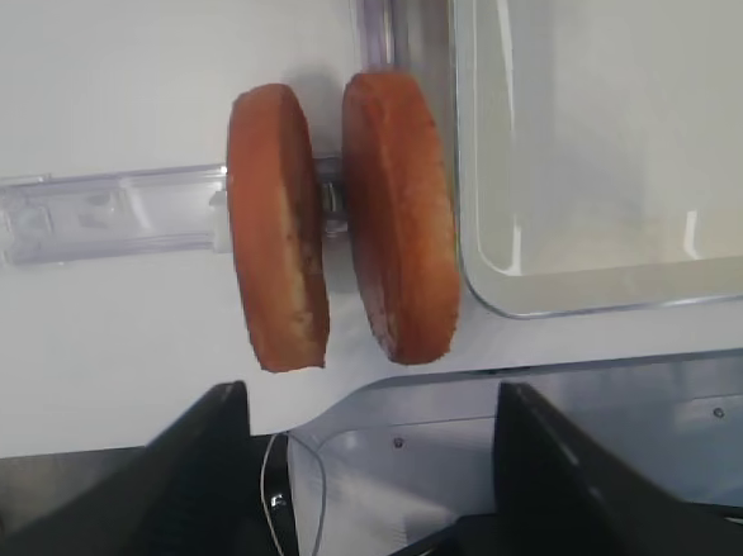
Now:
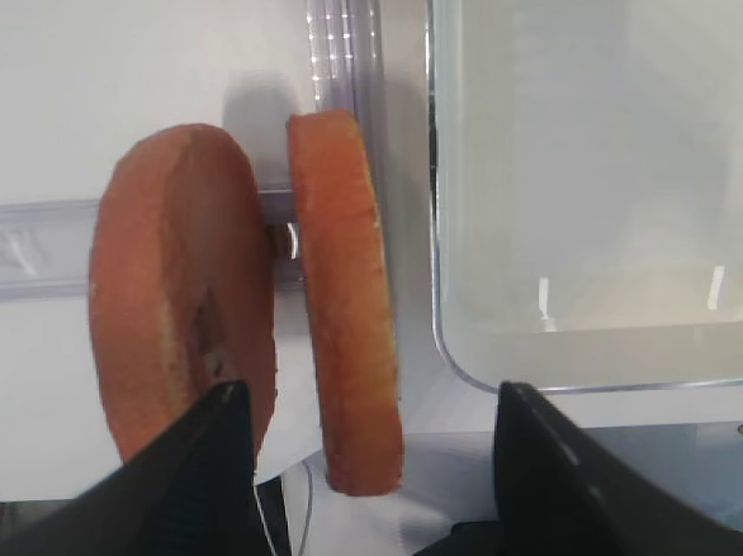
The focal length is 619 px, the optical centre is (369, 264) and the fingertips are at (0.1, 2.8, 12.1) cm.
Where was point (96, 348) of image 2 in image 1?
[233, 226]
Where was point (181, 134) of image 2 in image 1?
[276, 87]
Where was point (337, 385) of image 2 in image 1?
[413, 242]
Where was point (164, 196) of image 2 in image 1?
[278, 120]
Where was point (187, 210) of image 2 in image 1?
[288, 135]
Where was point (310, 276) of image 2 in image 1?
[388, 170]
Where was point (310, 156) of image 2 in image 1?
[381, 90]
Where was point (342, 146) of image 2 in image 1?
[403, 84]
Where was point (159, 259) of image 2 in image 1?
[278, 159]
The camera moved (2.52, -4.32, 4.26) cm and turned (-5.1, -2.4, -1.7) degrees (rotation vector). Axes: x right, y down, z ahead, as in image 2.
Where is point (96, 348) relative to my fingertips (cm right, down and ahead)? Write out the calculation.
Match in image 1: (233, 226)
Lens distortion: small
Without the rotation = (233, 226) rotated by (5.1, 2.4, 1.7) degrees = (261, 167)
Parallax in y = 167 - 348 = -181 px
Pixels from centre = 167 - 264 = -97 px
Depth = (focal length * move down - pixels from centre * move ahead) / parallax = (619 * (-4.32) - (-97) * 4.26) / (-181) = (-2674.08 - (-413.22)) / (-181) = -2260.86 / (-181) = 12.5 cm
Right of the camera = (x - centre x) * depth / focal length = (96 - 369) * 12.5 / 619 = -5.5 cm
Down from the camera = (y - centre y) * depth / focal length = (348 - 264) * 12.5 / 619 = 1.7 cm
From the fingertips = (right, down, depth) - fingertips = (-5.5, 1.7, 12.5) - (0.1, 2.8, 12.1) = (-5.6, -1.1, 0.4) cm
Between the fingers? no
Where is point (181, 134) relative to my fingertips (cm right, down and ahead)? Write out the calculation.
Match in image 1: (276, 87)
Lens distortion: small
Without the rotation = (276, 87) rotated by (5.1, 2.4, 1.7) degrees = (306, 24)
Parallax in x = 306 - 181 = 125 px
Pixels from centre = 306 - 369 = -63 px
Depth = (focal length * move right - pixels from centre * move ahead) / parallax = (619 * 2.52 - (-63) * 4.26) / 125 = (1559.88 - (-268.38)) / 125 = 1828.26 / 125 = 14.6 cm
Right of the camera = (x - centre x) * depth / focal length = (181 - 369) * 14.6 / 619 = -4.4 cm
Down from the camera = (y - centre y) * depth / focal length = (134 - 264) * 14.6 / 619 = -3.1 cm
From the fingertips = (right, down, depth) - fingertips = (-4.4, -3.1, 14.6) - (0.1, 2.8, 12.1) = (-4.5, -5.9, 2.5) cm
Between the fingers? no
